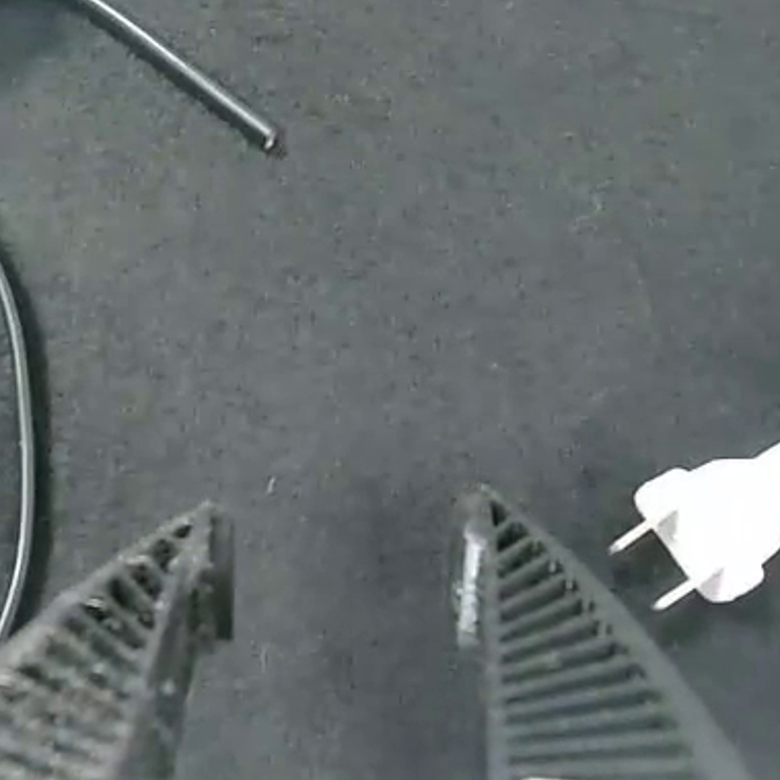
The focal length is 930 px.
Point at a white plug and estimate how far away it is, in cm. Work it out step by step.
Position in the image: (721, 515)
Edges: (716, 460), (756, 585)
Apparent size = √((756 - 716)² + (585 - 460)²) = 131 px
True size ≈ 2.2 cm
Depth = focal length · true size / apparent size = 930 · 2.2 / 131 = 15.6 cm
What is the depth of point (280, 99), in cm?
19.2
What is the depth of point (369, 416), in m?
0.173
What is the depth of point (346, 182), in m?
0.187
